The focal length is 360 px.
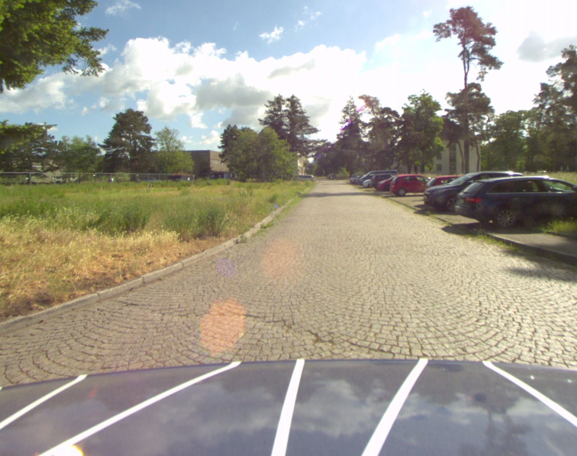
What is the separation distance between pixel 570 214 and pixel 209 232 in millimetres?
9527

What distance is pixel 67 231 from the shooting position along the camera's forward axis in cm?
956

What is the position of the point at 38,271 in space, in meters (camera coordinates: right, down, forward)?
(-3.70, 0.61, 5.69)

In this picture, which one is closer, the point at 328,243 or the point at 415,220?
the point at 328,243

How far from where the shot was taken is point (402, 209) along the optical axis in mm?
17399

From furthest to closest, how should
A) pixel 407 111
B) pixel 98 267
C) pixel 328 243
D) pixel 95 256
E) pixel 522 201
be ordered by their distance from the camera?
pixel 407 111 → pixel 522 201 → pixel 328 243 → pixel 95 256 → pixel 98 267

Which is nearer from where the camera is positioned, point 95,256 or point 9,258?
point 9,258

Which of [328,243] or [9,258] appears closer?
[9,258]

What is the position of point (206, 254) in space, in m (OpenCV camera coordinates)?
(-1.72, 0.52, 7.94)

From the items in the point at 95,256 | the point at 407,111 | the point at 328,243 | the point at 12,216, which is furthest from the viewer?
the point at 407,111

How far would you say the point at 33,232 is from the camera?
9359 mm

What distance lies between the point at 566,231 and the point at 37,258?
36.8ft

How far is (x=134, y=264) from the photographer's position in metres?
6.02

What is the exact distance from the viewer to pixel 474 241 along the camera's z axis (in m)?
9.41

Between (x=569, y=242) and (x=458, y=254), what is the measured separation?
275 centimetres

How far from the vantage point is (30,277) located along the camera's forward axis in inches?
216

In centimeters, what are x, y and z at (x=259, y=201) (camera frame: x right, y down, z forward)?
(-137, -132, 1768)

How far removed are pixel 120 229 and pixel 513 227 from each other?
34.8 feet

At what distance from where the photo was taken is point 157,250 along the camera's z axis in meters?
7.53

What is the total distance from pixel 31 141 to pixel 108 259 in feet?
7.41

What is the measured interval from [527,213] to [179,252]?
903cm

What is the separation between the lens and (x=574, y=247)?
7826 millimetres

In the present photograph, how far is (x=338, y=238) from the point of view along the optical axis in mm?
9665
